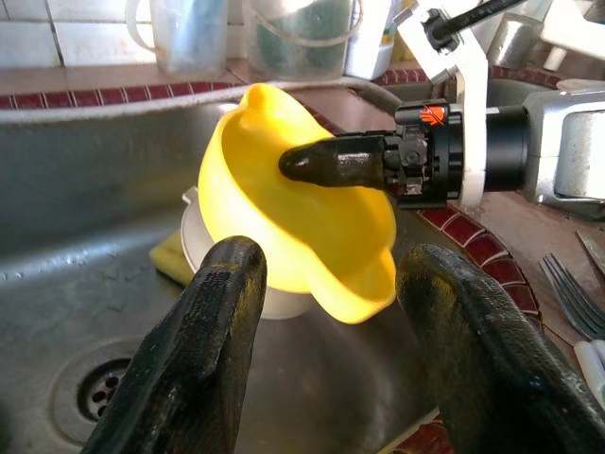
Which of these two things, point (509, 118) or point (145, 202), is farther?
point (145, 202)

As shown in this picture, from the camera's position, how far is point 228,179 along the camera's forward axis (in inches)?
7.01

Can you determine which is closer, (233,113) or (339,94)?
(233,113)

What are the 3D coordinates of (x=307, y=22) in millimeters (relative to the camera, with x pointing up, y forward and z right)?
(186, 349, 3)

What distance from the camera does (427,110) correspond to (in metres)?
0.20

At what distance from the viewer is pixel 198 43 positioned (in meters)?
0.35

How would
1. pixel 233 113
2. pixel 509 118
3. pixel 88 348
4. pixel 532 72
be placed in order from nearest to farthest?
pixel 509 118, pixel 233 113, pixel 88 348, pixel 532 72

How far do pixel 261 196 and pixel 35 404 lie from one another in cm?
23.1

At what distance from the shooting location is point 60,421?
0.27 m

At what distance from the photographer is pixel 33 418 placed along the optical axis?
0.27 metres

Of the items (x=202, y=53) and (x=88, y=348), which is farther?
(x=202, y=53)

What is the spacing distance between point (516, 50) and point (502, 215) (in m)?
0.49

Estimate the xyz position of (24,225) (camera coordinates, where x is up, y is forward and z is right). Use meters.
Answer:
(0.000, 0.325, -0.239)

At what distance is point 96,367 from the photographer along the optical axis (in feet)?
1.01

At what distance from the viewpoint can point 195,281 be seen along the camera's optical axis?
76 mm

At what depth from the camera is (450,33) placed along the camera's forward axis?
177 mm

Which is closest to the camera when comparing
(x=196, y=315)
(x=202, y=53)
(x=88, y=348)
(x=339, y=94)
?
(x=196, y=315)

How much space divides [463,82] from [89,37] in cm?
33.7

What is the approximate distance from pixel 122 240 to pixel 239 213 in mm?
256

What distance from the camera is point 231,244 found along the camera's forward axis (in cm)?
9.4

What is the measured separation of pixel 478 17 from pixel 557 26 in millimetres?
560

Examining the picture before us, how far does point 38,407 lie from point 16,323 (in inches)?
3.19

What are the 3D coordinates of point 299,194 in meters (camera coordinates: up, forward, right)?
(0.020, 0.251, -0.004)
